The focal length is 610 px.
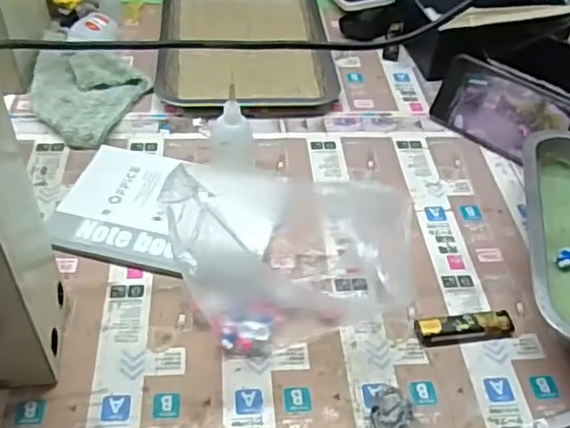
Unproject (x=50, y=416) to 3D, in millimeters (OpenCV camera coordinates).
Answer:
(-164, 141, 421)

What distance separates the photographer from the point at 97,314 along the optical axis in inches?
19.02

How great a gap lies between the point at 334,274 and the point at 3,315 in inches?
10.44

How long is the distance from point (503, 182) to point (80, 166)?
0.429m

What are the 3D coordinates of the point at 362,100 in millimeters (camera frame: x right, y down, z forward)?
(90, -131, 713)

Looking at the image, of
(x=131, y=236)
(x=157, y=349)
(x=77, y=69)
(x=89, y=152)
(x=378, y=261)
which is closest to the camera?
(x=378, y=261)

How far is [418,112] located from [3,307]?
49.5cm

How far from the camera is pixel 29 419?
41.8cm

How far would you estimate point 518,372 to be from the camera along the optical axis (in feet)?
1.553

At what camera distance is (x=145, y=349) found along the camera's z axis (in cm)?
46.4

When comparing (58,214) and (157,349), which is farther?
(58,214)

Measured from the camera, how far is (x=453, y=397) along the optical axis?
0.454 meters

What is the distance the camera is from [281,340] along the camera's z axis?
477 millimetres

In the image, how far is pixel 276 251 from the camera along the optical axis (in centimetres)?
54.0

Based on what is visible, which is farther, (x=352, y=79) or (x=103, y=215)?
(x=352, y=79)

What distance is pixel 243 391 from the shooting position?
1.455ft

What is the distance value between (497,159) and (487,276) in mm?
166

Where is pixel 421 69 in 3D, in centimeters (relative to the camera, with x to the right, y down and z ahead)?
(17.0, -18.0, 76.3)

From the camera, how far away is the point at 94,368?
452 millimetres

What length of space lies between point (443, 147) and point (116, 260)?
36.1 cm

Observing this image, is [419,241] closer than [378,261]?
No

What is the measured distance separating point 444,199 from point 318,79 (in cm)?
22.4

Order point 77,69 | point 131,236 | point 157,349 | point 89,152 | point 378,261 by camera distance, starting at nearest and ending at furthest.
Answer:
point 378,261, point 157,349, point 131,236, point 89,152, point 77,69
